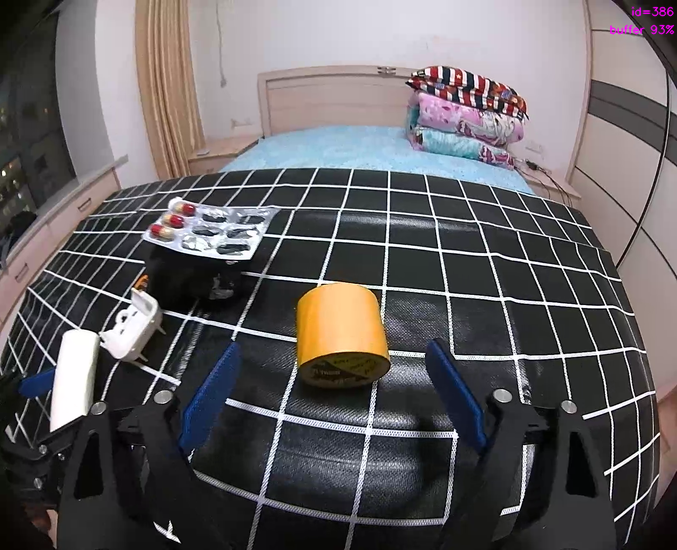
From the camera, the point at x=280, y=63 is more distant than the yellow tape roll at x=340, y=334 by 122.8 cm.
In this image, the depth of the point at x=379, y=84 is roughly 136.2 cm.
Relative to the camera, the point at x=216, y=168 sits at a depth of 157.4 cm.
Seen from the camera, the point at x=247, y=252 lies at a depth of 15.3 cm.
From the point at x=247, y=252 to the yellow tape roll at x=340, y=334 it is 8.0 cm.
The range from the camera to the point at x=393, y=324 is 16.8 cm.
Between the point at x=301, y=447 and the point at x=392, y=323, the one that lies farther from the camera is the point at x=392, y=323.
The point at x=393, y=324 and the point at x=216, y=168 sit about 184.1 cm from each other.
